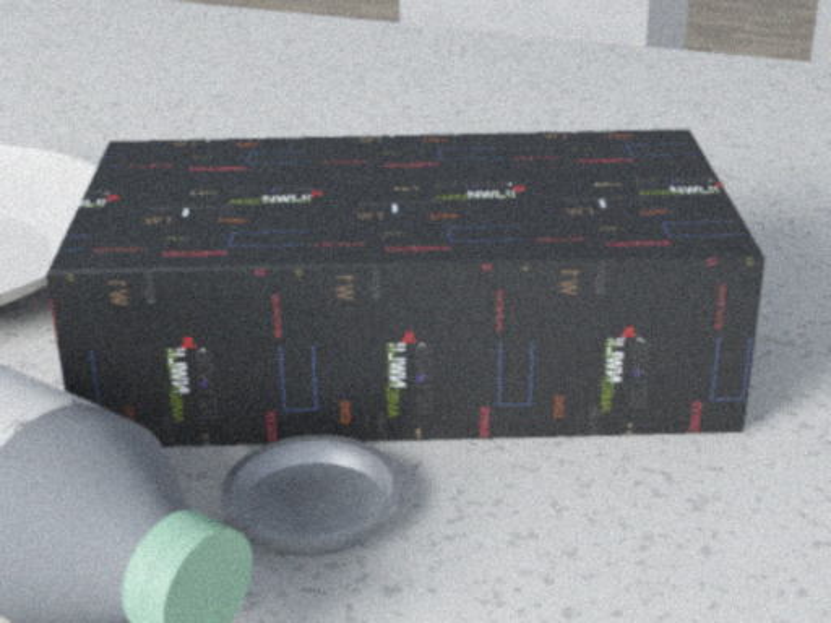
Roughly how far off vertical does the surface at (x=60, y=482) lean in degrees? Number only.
52
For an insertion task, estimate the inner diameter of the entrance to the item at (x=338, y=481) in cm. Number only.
4.6
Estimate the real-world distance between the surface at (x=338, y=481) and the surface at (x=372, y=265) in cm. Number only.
6.5
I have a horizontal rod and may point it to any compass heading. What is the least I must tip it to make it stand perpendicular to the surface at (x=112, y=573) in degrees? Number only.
20
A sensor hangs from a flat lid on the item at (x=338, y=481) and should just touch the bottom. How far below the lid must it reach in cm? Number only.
0.6
